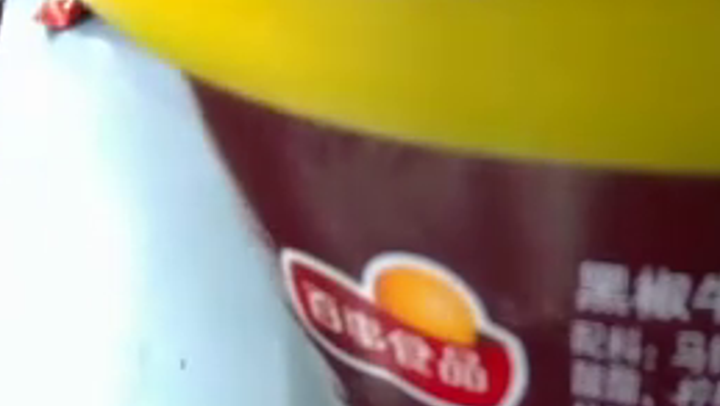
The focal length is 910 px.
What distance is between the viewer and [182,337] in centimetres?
32.9

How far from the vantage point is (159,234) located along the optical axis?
14.51 inches

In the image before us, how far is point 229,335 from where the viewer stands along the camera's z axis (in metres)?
0.325

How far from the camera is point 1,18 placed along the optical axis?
50.9 cm

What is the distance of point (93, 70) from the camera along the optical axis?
453 mm

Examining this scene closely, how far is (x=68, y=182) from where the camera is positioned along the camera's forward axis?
0.401 metres

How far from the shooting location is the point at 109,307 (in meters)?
0.347

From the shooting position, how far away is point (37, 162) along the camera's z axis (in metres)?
0.415
